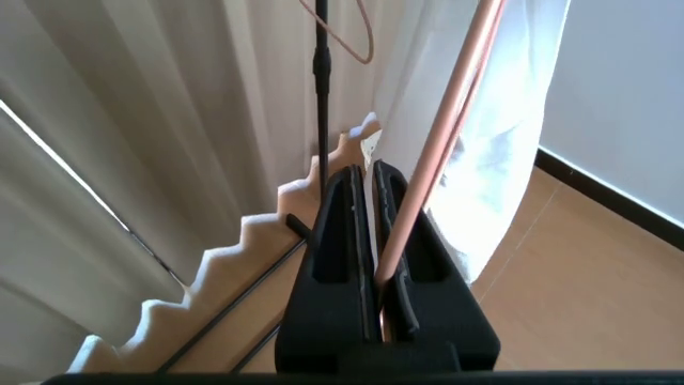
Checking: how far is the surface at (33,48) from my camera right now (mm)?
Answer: 540
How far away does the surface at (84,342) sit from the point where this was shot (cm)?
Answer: 108
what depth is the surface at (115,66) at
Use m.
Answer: 0.64
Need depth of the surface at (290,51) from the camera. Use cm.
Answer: 100
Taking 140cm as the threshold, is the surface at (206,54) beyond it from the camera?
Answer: no
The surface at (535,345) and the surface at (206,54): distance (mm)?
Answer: 1308
